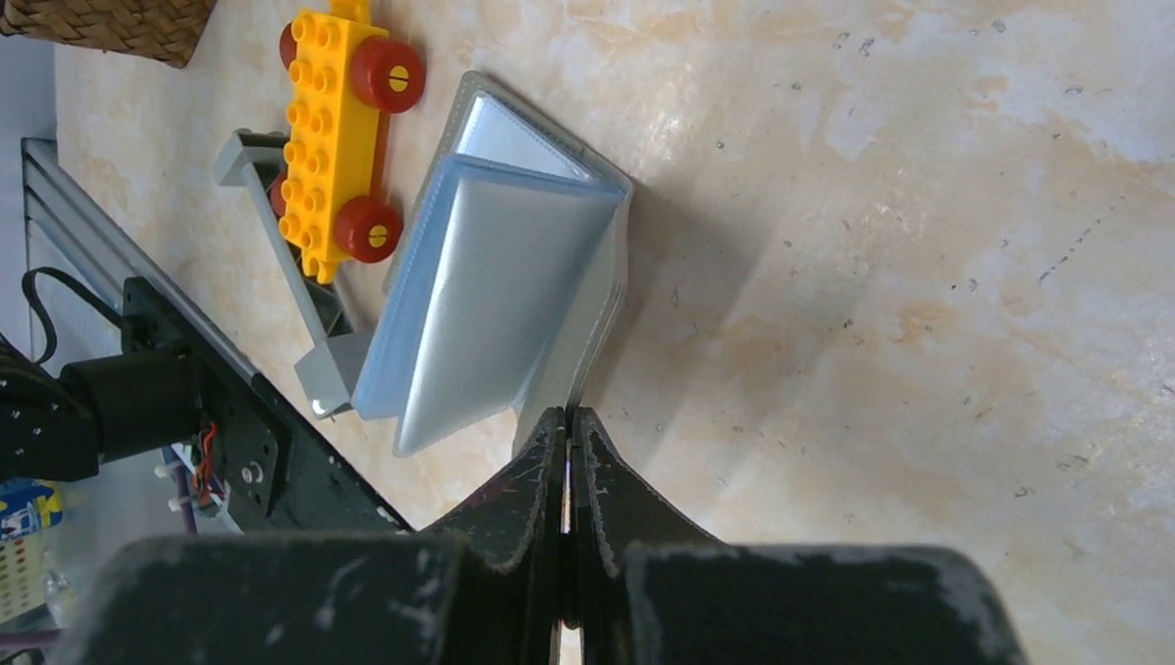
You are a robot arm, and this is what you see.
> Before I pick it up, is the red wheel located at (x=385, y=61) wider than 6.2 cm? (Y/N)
N.
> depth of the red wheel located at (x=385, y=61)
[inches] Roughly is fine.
9 in.
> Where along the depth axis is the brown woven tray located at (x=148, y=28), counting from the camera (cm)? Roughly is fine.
30 cm.
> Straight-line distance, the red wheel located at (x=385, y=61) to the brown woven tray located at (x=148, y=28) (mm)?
172 mm.
